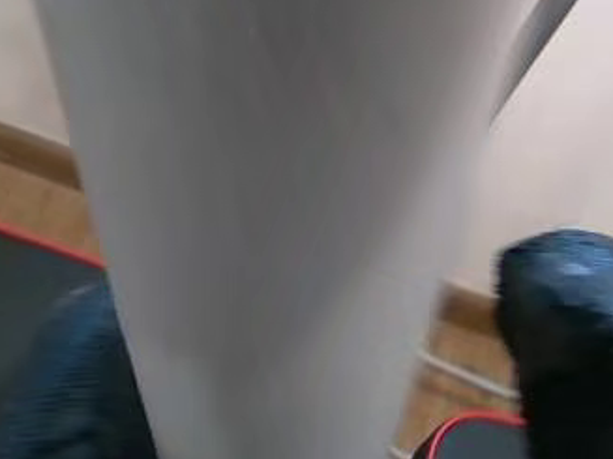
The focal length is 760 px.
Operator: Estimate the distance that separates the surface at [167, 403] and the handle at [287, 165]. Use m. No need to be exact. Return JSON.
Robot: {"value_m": 0.02}
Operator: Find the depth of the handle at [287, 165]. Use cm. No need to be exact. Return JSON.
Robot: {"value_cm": 6}
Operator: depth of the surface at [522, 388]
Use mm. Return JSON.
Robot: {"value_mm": 85}
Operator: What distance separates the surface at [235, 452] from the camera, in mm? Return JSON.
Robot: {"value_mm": 68}
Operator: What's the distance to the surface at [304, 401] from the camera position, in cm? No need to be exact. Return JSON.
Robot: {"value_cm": 6}
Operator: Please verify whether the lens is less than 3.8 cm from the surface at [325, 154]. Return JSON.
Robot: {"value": false}
